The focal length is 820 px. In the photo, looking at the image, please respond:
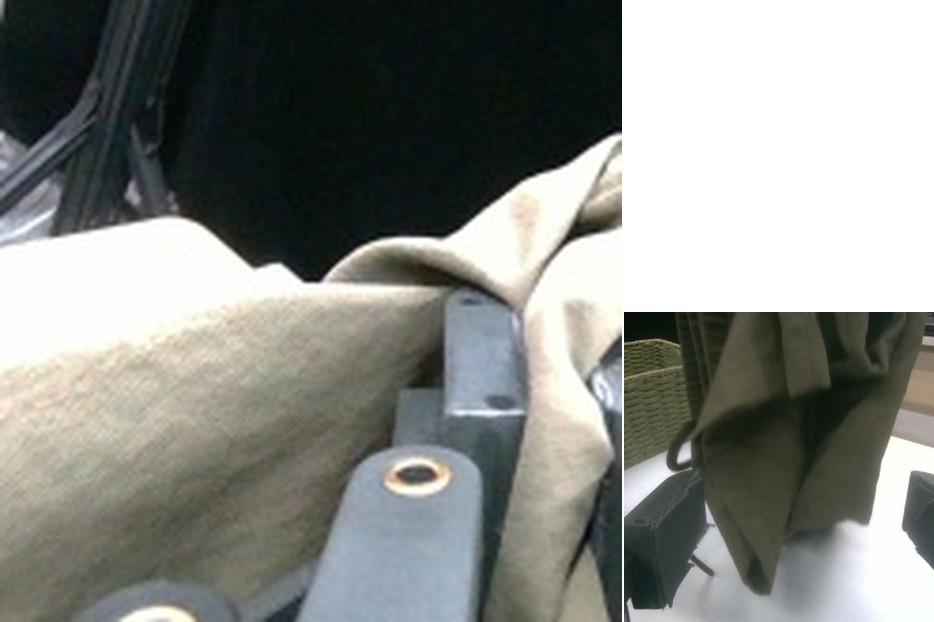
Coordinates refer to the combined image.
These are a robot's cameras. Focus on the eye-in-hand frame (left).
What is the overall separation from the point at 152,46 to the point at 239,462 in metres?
1.38

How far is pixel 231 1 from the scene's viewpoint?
52.98 inches

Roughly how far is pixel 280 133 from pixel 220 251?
0.75 meters

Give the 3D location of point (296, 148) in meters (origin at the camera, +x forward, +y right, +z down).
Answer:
(1.358, -0.019, -0.265)

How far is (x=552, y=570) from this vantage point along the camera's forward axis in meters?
0.09

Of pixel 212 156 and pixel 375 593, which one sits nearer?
pixel 375 593

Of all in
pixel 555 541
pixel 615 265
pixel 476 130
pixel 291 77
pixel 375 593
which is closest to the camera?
pixel 375 593

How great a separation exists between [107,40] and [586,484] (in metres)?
1.46

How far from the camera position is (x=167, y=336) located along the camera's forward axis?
0.442 ft

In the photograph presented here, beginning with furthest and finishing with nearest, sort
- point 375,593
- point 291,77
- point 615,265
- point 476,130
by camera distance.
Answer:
point 291,77
point 476,130
point 615,265
point 375,593

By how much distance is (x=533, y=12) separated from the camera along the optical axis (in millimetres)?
1056

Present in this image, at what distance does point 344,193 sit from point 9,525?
4.015 feet

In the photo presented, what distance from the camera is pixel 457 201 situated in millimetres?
1207

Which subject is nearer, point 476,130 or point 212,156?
point 476,130

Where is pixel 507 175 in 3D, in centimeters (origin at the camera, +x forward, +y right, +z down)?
(114.6, 28.3, -19.6)

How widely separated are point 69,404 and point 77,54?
143.8cm

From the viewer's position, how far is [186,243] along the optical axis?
25.45 inches

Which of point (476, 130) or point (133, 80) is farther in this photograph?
point (133, 80)

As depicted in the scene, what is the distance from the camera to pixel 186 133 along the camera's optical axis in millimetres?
1504

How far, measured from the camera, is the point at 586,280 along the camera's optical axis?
103mm

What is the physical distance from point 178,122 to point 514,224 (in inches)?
56.35

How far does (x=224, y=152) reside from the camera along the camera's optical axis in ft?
4.79

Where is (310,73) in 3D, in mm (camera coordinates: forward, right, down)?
(1296, 4, -373)
